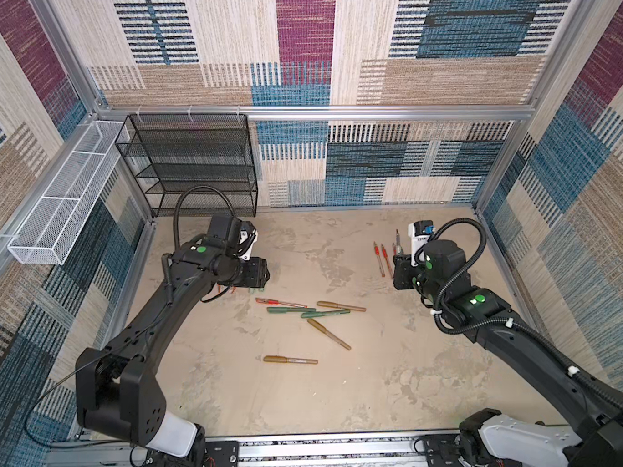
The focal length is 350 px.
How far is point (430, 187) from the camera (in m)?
1.210
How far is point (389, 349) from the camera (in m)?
0.900
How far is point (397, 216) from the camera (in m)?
1.207
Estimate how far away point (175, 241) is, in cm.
67.8
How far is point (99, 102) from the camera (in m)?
0.926
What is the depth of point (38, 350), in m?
0.746
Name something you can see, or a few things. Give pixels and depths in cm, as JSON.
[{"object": "white wire mesh basket", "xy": [43, 236], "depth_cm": 71.0}, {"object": "brown pen diagonal", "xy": [325, 331], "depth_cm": 92.8}, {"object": "black wire mesh shelf", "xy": [184, 164], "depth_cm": 111.7}]
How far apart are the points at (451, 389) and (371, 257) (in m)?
0.428
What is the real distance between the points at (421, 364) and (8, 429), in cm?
89.6
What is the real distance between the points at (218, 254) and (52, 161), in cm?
51.0
